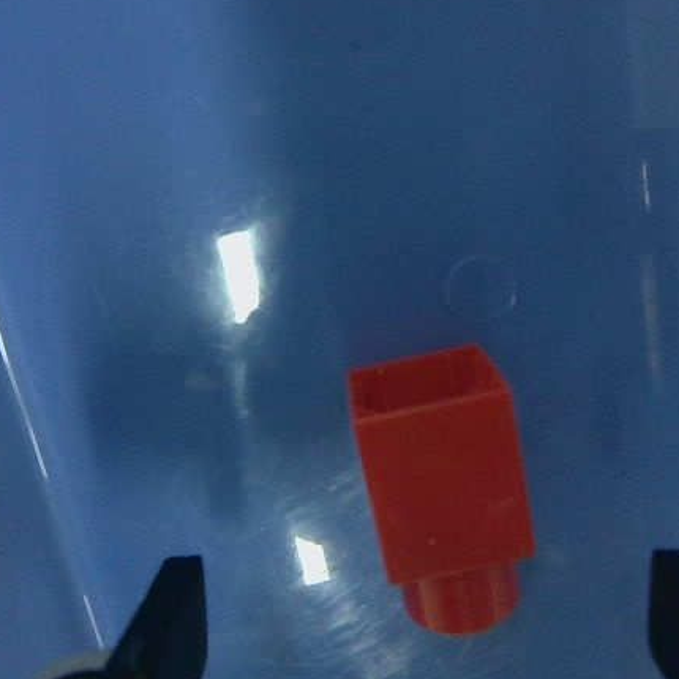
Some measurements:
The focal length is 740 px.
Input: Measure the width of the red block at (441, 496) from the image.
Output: 3.2 centimeters
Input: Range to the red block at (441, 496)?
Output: 14.9 centimeters
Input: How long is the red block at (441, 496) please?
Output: 6.1 centimeters
